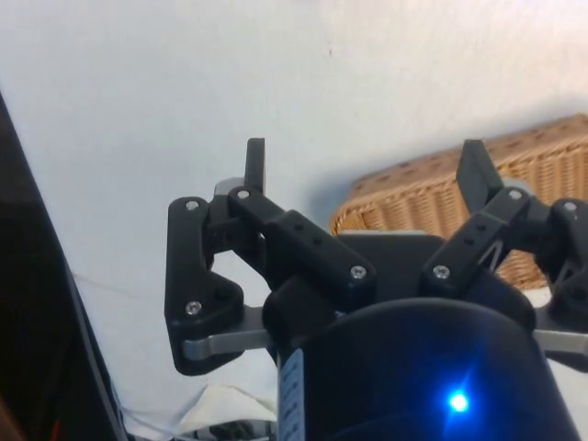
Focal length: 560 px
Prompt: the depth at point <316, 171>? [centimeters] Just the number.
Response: 57.0

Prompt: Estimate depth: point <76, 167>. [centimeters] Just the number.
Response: 56.4

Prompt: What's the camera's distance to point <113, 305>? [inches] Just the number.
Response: 27.7

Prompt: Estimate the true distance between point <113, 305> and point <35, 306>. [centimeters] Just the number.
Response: 71.8

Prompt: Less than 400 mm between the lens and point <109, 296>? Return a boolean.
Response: False

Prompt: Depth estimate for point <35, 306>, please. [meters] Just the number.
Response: 1.310

